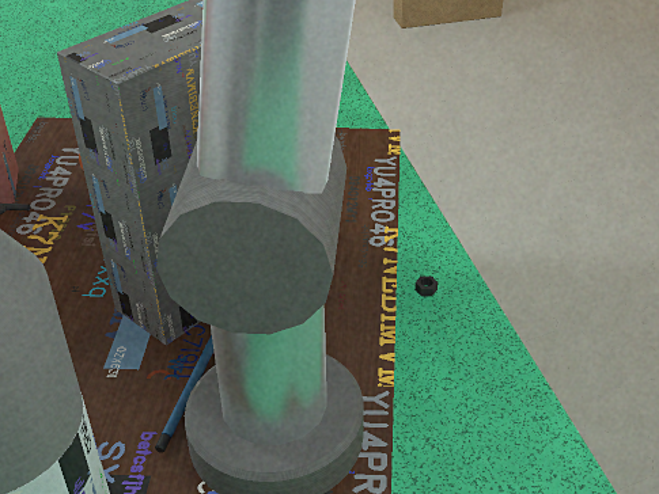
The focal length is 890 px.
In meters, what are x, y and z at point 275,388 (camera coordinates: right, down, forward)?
(-0.032, 0.084, 0.529)

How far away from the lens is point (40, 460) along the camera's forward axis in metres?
0.40

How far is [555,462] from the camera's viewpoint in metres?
0.59

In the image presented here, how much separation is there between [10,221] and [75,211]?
0.181ft

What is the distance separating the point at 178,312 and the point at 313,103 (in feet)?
1.00

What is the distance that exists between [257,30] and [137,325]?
0.37 metres

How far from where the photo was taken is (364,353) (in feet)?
2.20

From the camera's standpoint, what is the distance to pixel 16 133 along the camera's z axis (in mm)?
922

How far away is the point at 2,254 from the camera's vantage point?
14.34 inches

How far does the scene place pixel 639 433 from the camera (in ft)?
5.49

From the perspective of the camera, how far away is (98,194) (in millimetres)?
633

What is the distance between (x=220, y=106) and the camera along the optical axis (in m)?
0.42

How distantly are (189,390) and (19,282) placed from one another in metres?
0.28

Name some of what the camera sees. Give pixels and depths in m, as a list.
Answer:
- pen [182, 399]: 0.630 m

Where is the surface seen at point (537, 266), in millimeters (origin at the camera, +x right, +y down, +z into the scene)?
(490, 46, 2062)
